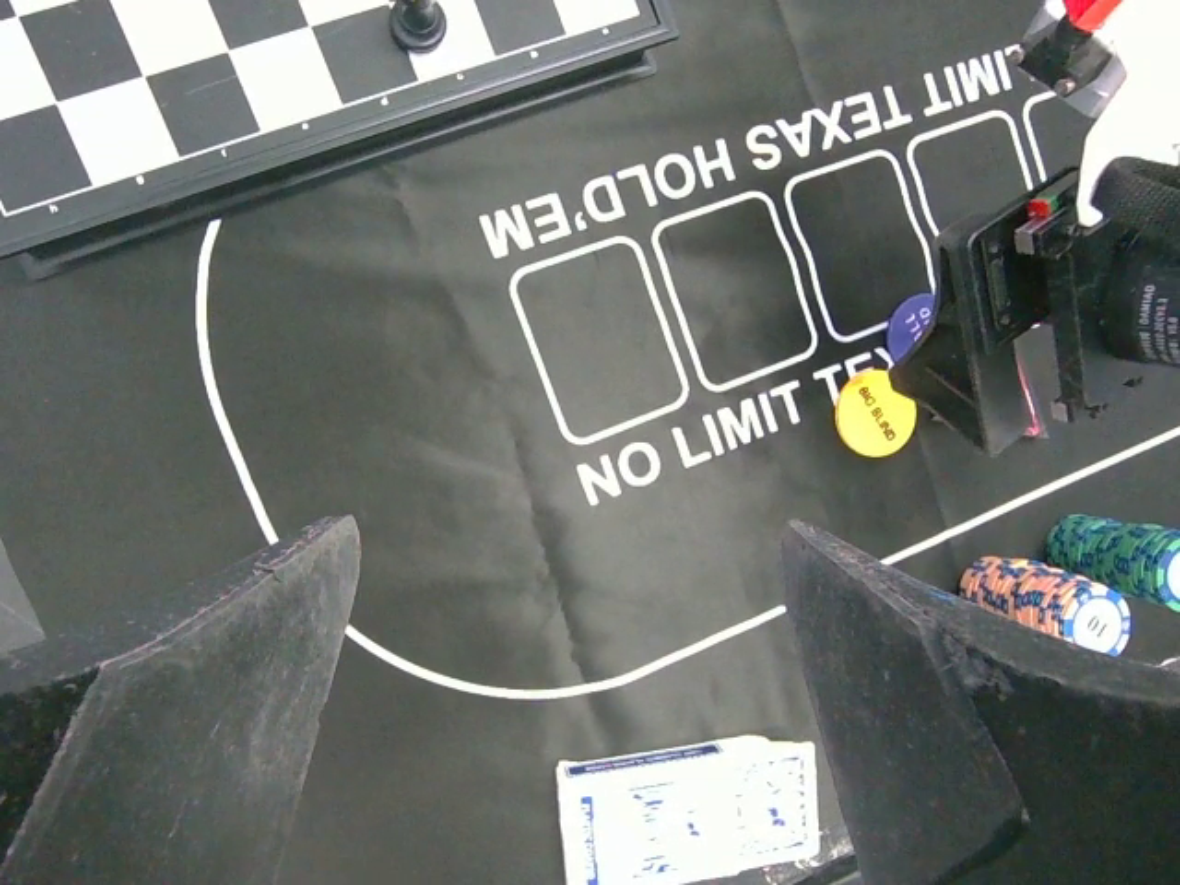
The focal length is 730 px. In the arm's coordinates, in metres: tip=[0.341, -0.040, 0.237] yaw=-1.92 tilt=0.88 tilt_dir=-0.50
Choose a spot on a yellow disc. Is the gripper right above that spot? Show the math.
Yellow disc: at (874, 415)
Going straight down, the gripper lands at: (489, 481)
Error right in the image ~ 0.211 m
Error up in the image ~ 0.036 m
Image right, in the arm's axes = (cos(yaw), sin(yaw)) = (cos(-1.92), sin(-1.92)) = (-0.342, -0.940)
Image up, in the arm's axes = (-sin(yaw), cos(yaw)) = (0.940, -0.342)
Move = error right * image right + error up * image up = 0.211 * (-0.342, -0.940) + 0.036 * (0.940, -0.342) = (-0.038, -0.211) m
New position = tip + move = (0.341, -0.040) + (-0.038, -0.211) = (0.303, -0.251) m
Distance to move = sqrt((-0.038)**2 + (-0.211)**2) = 0.214 m
Lined up (within 0.02 m)? 0.214 >= 0.02, so no
